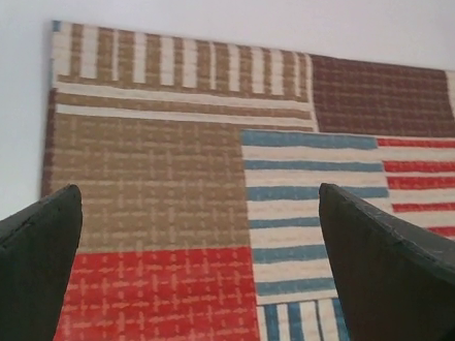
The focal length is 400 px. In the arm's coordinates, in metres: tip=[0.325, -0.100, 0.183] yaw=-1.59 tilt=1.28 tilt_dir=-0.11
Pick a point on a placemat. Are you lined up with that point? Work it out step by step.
Placemat: pixel (198, 146)
Spot straight below the gripper: (135, 254)
Error right in the picture ≈ 0.047 m
Error up in the picture ≈ 0.092 m
Picture right, in the arm's axes = (cos(yaw), sin(yaw)) = (cos(-1.59), sin(-1.59)) = (-0.019, -1.000)
Picture up, in the arm's axes = (-sin(yaw), cos(yaw)) = (1.000, -0.019)
Move = error right × picture right + error up × picture up = 0.047 × (-0.019, -1.000) + 0.092 × (1.000, -0.019) = (0.091, -0.049) m
Target = tip + move = (0.325, -0.100) + (0.091, -0.049) = (0.416, -0.149) m
Distance to move = √(0.091² + (-0.049)²) = 0.103 m
Lined up (within 0.02 m)? 0.103 ≥ 0.02, so no
